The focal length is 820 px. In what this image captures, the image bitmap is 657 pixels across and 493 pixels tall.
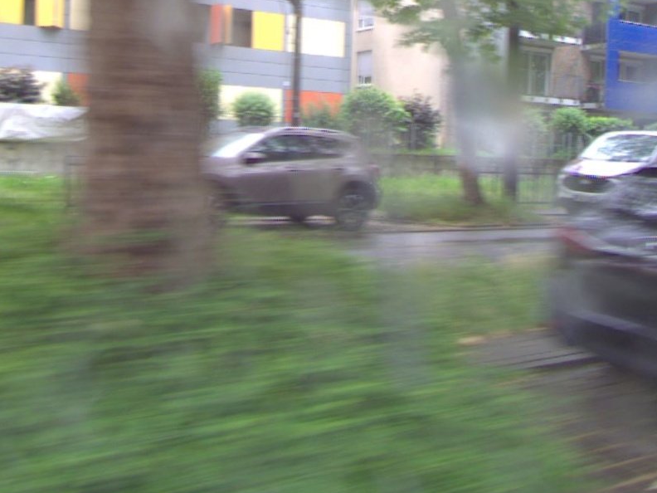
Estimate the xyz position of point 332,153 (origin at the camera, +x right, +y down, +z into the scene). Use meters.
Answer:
(0.04, -1.45, 13.20)

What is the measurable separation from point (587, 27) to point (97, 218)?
40.2 meters

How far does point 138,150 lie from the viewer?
380 centimetres

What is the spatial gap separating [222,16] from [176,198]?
86.6 feet

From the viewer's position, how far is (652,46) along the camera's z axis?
139ft

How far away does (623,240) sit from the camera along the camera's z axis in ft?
15.0

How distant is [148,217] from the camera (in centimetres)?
380

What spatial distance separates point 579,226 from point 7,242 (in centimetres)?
312

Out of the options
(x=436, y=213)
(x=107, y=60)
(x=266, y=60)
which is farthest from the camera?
(x=266, y=60)

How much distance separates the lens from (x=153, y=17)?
3712 millimetres

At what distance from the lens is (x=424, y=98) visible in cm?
3046

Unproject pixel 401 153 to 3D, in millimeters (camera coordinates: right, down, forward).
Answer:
(2536, -3172, 28917)

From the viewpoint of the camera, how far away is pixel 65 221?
3.93 meters

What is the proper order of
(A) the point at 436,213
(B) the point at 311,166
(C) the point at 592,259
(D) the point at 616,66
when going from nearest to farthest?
(C) the point at 592,259
(B) the point at 311,166
(A) the point at 436,213
(D) the point at 616,66

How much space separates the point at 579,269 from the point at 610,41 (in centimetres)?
3848

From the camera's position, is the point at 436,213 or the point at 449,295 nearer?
the point at 449,295

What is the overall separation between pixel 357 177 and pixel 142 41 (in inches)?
401

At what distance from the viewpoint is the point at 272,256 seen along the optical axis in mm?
5050

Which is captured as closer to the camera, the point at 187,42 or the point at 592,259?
the point at 187,42

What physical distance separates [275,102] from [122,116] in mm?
27753

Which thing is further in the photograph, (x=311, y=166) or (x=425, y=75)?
(x=425, y=75)

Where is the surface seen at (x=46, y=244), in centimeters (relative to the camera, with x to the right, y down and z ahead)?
(-133, -1, 377)

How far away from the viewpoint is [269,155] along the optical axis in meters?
12.5
